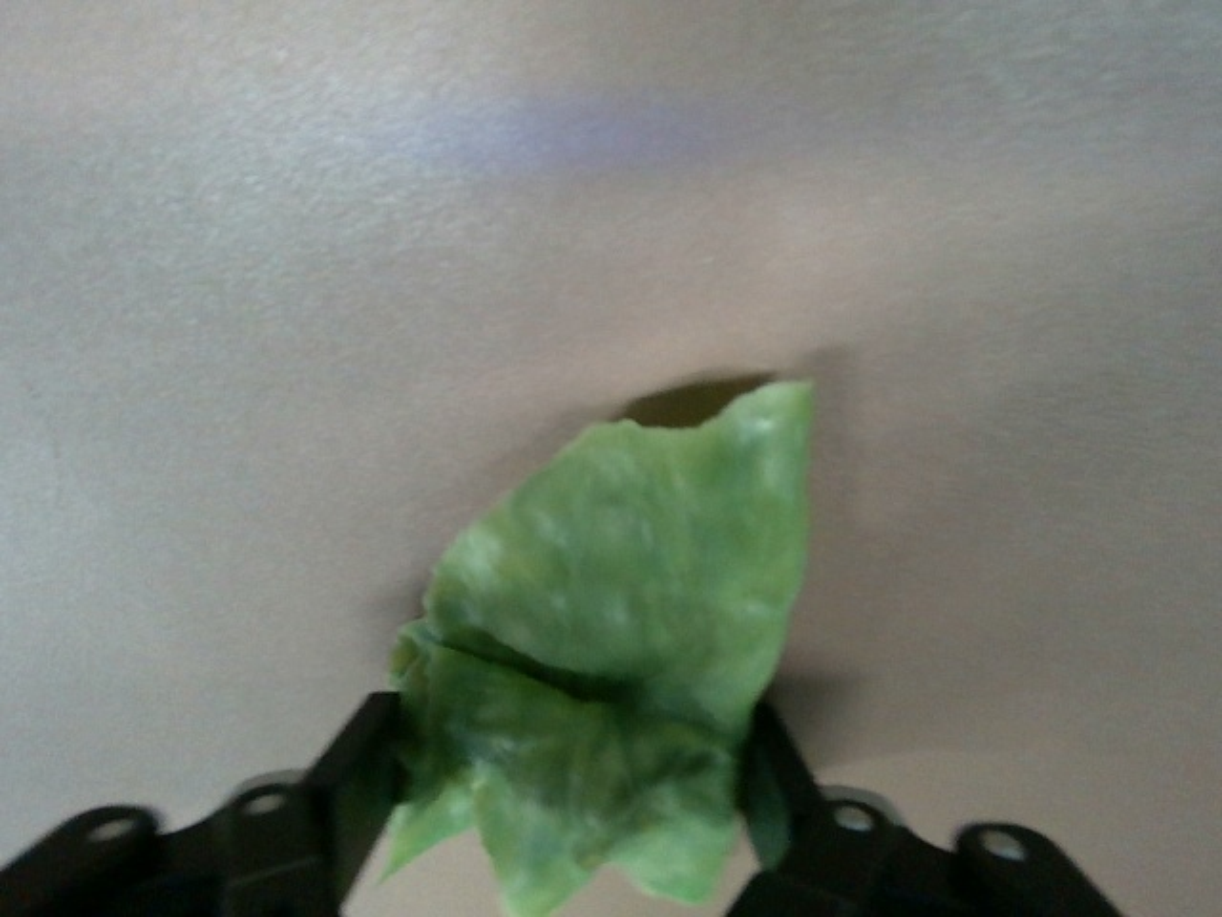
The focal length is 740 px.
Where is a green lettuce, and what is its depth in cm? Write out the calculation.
Location: (619, 610)
Endpoints: (428, 590), (770, 677)
Span in the image = sqrt((770 - 428)^2 + (677 - 590)^2) = 353 px
True span: about 5.9 cm
Distance = focal length * true span / span in the image = 740 * 5.9 / 353 = 12.4 cm
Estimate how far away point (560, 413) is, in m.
0.120
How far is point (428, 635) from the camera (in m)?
0.133
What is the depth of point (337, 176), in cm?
10.7
